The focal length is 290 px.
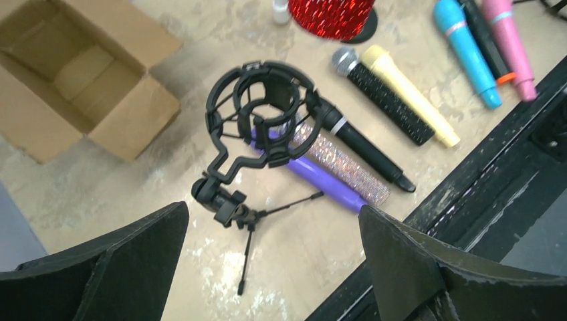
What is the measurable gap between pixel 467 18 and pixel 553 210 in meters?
0.389

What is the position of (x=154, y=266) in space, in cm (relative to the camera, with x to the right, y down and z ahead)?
(-5.1, 4.0, 10.9)

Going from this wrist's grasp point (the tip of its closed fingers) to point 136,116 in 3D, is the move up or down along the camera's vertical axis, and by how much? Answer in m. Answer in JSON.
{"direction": "up", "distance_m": 0.090}

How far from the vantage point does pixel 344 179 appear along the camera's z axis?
488 millimetres

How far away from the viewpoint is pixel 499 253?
475 mm

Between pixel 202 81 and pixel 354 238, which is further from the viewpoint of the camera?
pixel 202 81

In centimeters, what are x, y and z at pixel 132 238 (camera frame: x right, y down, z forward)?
(-5.1, 2.5, 9.4)

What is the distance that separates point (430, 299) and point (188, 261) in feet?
1.550

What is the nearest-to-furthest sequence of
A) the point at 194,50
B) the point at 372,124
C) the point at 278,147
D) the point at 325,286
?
the point at 278,147
the point at 325,286
the point at 372,124
the point at 194,50

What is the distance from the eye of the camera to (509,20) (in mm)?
545

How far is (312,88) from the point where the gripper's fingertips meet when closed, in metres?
0.131

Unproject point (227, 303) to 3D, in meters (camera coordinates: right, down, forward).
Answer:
(-0.097, 0.231, 0.466)

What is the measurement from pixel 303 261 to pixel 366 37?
445 millimetres

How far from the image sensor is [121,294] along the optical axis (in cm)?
8.7

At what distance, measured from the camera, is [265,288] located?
1.547 ft

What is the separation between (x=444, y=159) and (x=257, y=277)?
0.392 meters

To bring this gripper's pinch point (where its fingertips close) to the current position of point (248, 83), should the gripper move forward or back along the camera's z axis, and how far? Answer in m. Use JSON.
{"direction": "forward", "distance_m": 0.081}

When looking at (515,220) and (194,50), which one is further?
(194,50)

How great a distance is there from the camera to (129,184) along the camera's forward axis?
514 millimetres

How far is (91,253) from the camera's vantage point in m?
0.081

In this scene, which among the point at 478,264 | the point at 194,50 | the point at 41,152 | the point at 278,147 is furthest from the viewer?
the point at 194,50

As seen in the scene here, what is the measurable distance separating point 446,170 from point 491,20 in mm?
316

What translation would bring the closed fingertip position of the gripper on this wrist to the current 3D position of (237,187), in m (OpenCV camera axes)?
(-0.080, 0.021, 0.364)

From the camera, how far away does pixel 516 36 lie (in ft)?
1.776

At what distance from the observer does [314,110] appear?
0.236m

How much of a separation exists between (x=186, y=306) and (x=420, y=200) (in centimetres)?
43.4

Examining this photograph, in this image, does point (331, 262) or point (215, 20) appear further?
point (215, 20)
